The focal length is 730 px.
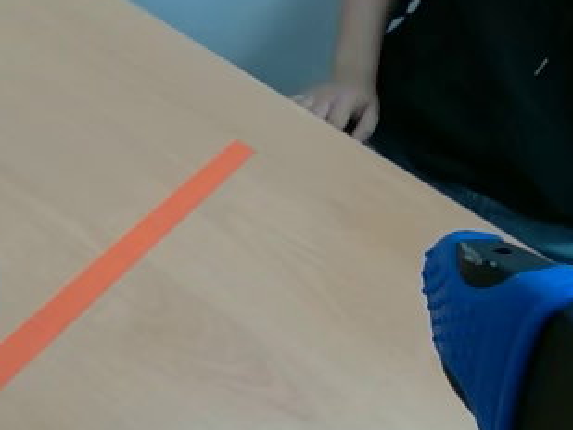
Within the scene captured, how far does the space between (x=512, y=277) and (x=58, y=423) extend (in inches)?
13.17

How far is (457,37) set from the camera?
0.823 m

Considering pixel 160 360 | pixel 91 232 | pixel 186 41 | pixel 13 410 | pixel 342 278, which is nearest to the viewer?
pixel 13 410

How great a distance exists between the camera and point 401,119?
88.6cm

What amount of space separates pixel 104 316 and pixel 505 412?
36.4cm

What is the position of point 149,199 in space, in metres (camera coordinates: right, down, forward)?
(-0.098, -0.011, 0.521)

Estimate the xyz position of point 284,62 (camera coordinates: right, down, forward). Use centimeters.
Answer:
(-0.3, -24.2, 116.1)

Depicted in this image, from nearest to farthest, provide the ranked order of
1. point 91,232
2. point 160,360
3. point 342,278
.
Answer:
point 160,360, point 91,232, point 342,278

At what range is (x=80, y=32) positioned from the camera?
633mm

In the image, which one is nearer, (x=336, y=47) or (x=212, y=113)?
(x=212, y=113)

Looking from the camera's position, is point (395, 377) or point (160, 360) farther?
point (395, 377)

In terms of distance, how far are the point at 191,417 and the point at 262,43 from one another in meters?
0.825

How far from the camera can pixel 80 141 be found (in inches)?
21.20

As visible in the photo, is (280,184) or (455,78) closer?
(280,184)

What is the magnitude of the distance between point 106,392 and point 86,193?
156 millimetres

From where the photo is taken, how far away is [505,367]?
0.105 meters

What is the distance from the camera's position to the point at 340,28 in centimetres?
89.9

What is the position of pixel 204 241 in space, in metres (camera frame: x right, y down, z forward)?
(-0.057, 0.019, 0.512)

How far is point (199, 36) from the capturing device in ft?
3.765

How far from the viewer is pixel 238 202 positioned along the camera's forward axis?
55.2 cm

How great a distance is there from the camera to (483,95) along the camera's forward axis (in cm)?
81.5

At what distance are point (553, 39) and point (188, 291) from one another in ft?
1.660

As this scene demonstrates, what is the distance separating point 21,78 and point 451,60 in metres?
0.478
